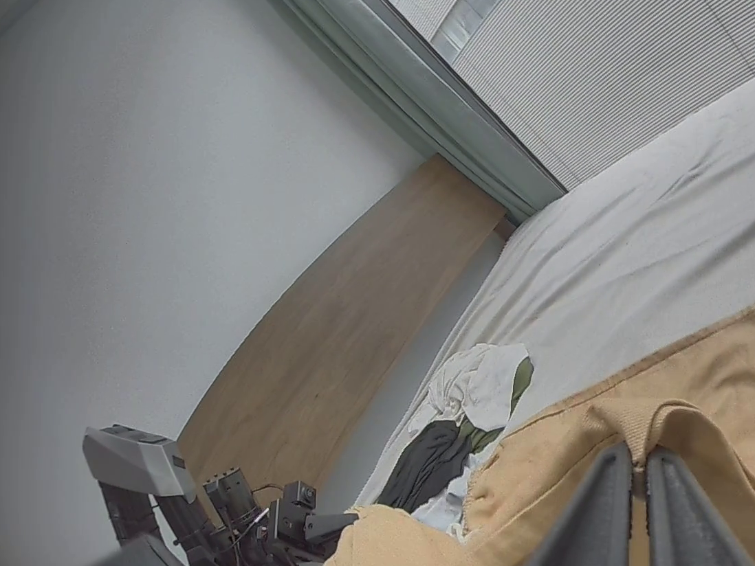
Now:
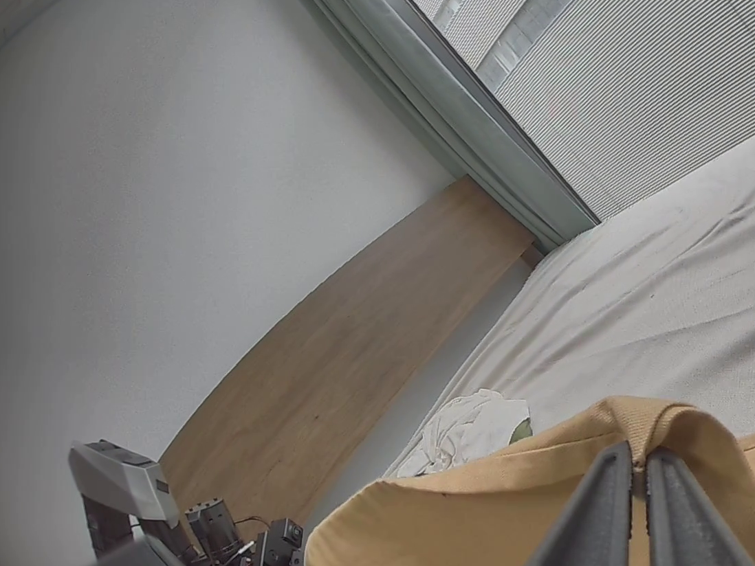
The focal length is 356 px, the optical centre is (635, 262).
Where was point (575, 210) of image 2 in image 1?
[543, 180]
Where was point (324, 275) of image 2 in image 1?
[309, 260]
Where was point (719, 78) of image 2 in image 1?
[675, 52]
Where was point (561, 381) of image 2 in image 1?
[554, 322]
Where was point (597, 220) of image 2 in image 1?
[565, 188]
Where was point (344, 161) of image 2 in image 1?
[316, 148]
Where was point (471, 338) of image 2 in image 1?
[454, 309]
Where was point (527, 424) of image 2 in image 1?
[527, 362]
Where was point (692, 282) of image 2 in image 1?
[660, 228]
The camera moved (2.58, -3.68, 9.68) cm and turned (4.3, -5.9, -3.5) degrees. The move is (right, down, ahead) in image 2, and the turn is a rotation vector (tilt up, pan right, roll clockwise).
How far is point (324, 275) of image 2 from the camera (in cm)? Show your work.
In image 1: (309, 260)
Lens distortion: too large to triangulate
Depth by eye ≈ 89.3 cm
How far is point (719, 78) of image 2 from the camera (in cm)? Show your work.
In image 1: (675, 52)
Lens distortion: too large to triangulate
Depth by eye ≈ 96.5 cm
